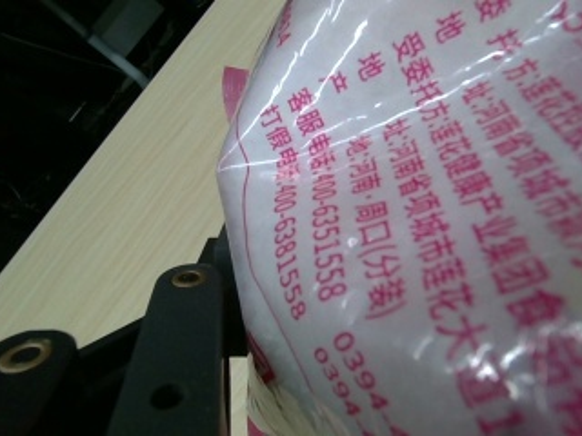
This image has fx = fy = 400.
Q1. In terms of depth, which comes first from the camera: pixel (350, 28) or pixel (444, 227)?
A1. Pixel (444, 227) is in front.

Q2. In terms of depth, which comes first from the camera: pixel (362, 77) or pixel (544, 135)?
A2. Pixel (544, 135) is in front.

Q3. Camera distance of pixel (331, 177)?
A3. It's roughly 8.3 cm from the lens.

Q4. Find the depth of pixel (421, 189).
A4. Maybe 7.1 cm.

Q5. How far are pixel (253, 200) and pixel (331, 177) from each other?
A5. Somewhere around 1.9 cm.

